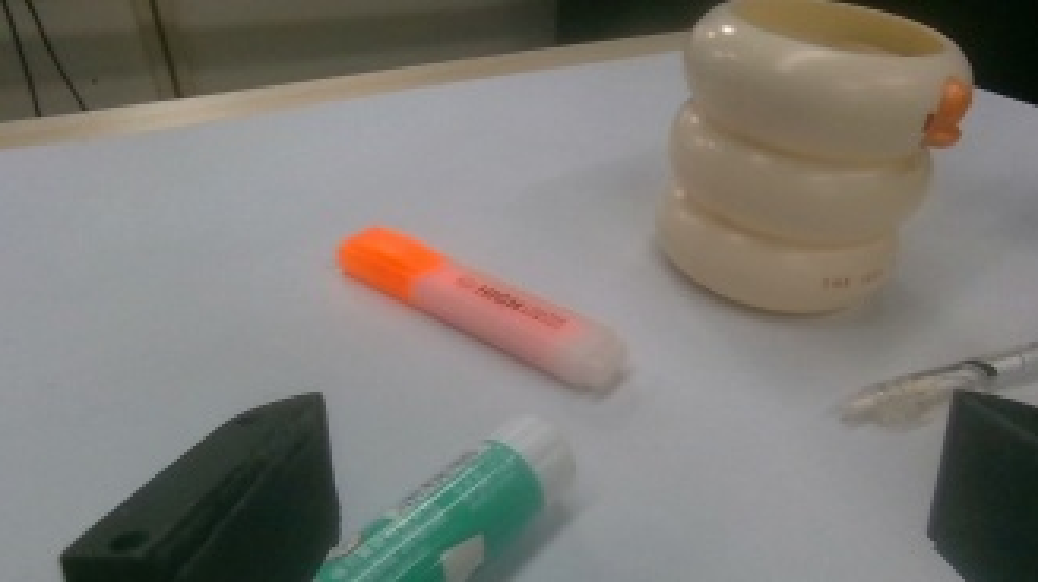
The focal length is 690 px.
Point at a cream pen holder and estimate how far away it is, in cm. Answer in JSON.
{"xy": [830, 86], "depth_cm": 21.7}
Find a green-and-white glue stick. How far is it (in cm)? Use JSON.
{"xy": [387, 580], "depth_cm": 14.7}
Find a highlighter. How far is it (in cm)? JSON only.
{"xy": [555, 340], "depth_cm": 23.1}
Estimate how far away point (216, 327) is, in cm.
24.2
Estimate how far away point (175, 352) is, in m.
0.230
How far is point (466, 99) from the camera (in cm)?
42.6
